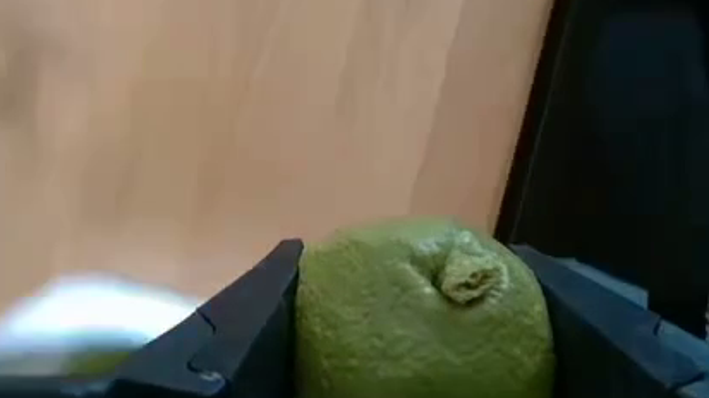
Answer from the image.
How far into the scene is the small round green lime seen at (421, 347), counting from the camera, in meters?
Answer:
0.079 m or so.
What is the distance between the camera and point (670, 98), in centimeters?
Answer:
Maybe 31.4 cm.
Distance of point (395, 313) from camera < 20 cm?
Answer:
Yes
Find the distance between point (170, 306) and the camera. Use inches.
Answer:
It's 9.4 in away.
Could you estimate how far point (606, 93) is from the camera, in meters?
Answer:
About 0.298 m from the camera.
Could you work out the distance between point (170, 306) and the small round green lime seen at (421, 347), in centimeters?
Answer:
Estimated: 18.6 cm.
